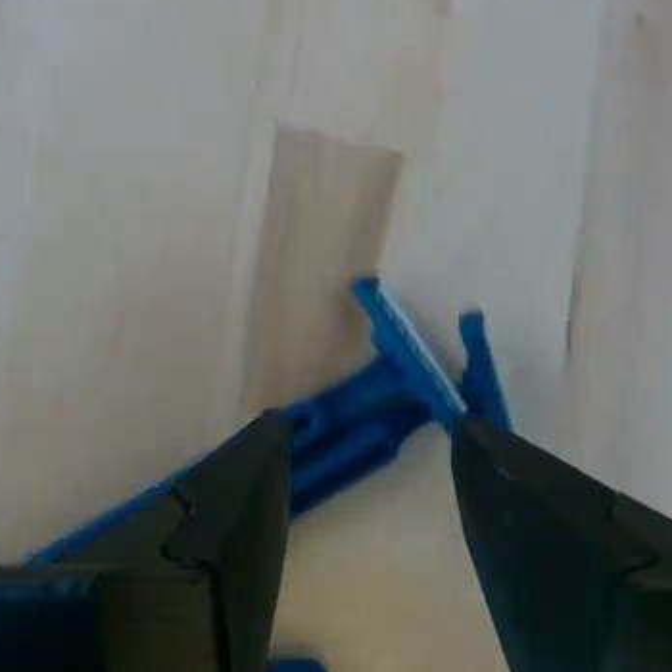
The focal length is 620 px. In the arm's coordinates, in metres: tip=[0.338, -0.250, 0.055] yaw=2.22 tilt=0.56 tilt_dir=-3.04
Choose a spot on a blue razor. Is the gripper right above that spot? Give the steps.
Blue razor: pixel (371, 381)
Where the gripper would land: (313, 440)
Error right in the image ≈ 0.013 m
Error up in the image ≈ 0.014 m
Image right, in the arm's axes = (cos(yaw), sin(yaw)) = (cos(2.22), sin(2.22)) = (-0.605, 0.797)
Image up, in the arm's axes = (-sin(yaw), cos(yaw)) = (-0.797, -0.605)
Move = error right × image right + error up × image up = 0.013 × (-0.605, 0.797) + 0.014 × (-0.797, -0.605) = (-0.019, 0.002) m
Target = tip + move = (0.338, -0.250) + (-0.019, 0.002) = (0.319, -0.248) m
Distance to move = √((-0.019)² + 0.002²) = 0.019 m
Lined up (within 0.02 m)? 0.019 < 0.02, so yes
